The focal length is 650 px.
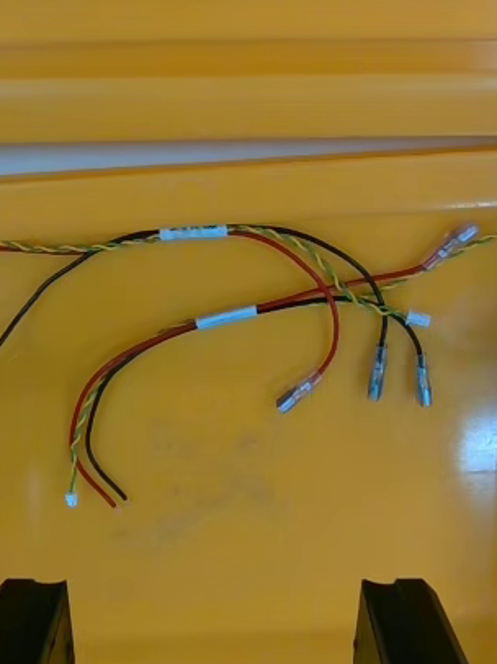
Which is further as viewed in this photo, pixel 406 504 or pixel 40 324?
pixel 406 504

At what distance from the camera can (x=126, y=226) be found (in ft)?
0.530

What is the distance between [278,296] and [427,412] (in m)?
0.083

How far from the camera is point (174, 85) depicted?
14.7 cm

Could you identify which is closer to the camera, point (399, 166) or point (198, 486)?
point (399, 166)

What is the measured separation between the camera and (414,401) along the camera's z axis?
0.886 ft

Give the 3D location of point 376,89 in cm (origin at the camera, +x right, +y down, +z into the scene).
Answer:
(3.0, -5.7, 15.0)

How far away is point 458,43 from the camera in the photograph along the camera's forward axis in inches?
8.11

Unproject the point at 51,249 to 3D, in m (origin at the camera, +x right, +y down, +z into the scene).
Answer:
(-0.071, -0.030, 0.228)

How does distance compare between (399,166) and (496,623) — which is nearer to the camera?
(399,166)

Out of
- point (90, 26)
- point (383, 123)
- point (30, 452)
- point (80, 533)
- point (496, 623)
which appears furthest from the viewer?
point (496, 623)

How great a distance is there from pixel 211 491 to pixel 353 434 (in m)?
0.066

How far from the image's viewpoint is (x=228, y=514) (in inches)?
11.47

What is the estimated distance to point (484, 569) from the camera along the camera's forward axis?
31.6cm

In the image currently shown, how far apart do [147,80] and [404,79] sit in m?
0.061

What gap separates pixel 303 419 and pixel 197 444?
0.149 ft

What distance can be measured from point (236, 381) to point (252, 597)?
0.120 m

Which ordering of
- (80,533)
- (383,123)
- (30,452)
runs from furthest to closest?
1. (80,533)
2. (30,452)
3. (383,123)

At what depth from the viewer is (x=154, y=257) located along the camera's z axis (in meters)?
0.234

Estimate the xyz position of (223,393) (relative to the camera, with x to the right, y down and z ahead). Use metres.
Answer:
(-0.010, 0.024, 0.262)

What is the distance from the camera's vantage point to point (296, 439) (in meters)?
0.275

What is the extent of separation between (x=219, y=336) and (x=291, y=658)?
18.6 cm

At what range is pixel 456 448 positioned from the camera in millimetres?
282
